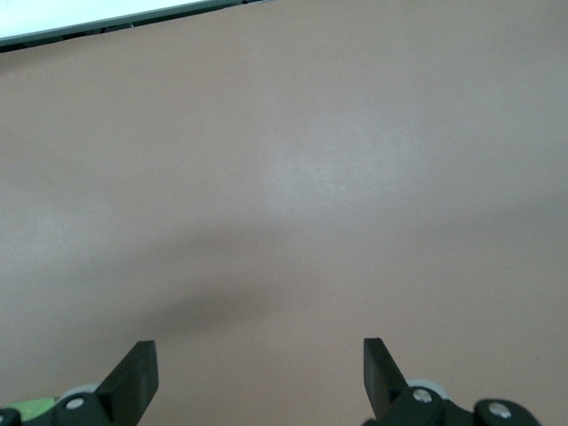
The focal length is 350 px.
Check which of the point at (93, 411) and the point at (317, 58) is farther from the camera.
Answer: the point at (317, 58)
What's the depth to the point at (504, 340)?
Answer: 19.2in
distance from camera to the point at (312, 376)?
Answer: 18.9in
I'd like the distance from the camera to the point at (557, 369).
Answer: 19.3in
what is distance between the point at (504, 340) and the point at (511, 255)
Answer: 4.7in
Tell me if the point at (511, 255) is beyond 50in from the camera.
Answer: no
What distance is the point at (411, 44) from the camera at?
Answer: 18.4in
